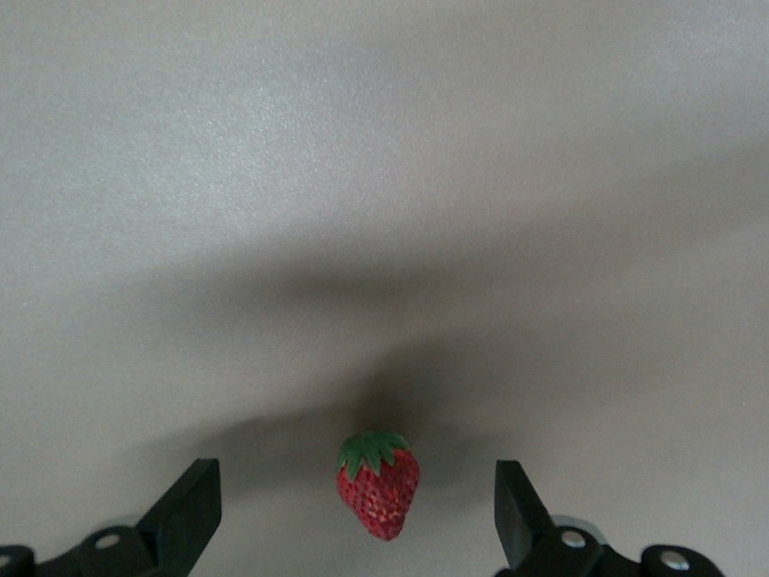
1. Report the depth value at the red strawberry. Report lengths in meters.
0.150m
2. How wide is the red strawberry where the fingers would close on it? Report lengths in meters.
0.026m
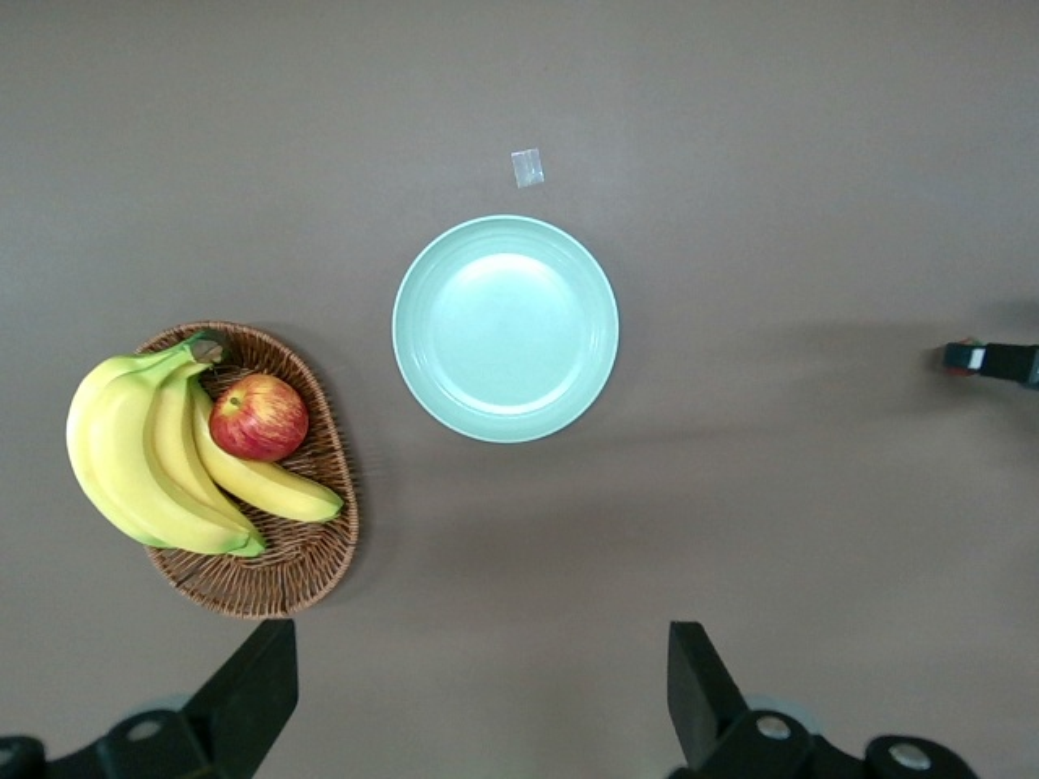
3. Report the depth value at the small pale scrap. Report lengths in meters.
0.550m
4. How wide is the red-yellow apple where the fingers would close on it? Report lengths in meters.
0.078m
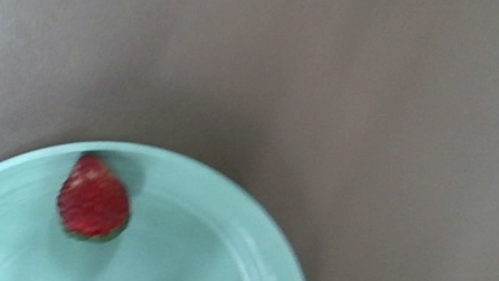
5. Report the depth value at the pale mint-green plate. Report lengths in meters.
0.241m
